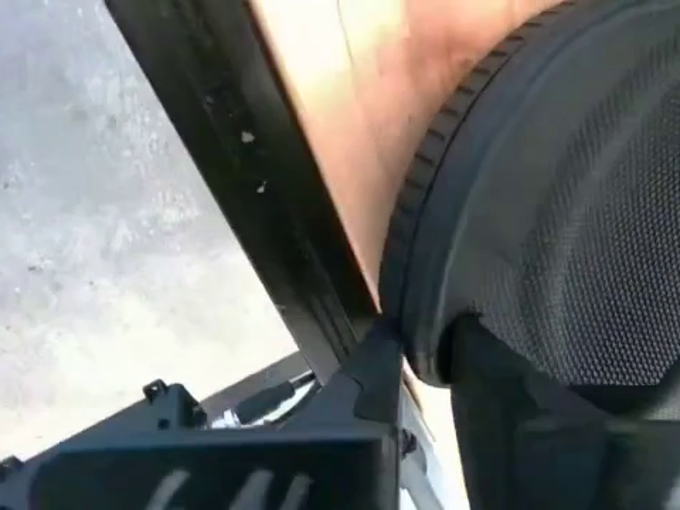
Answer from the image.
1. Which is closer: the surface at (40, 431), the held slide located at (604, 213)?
the held slide located at (604, 213)
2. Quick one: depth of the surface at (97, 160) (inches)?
approx. 31.9 inches
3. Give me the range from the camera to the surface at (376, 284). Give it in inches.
approx. 4.1 inches
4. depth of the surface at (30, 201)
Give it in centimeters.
approx. 80.8 centimeters
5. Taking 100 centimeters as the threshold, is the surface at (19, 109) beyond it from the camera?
no
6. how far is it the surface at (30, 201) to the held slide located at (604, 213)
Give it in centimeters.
approx. 90.6 centimeters
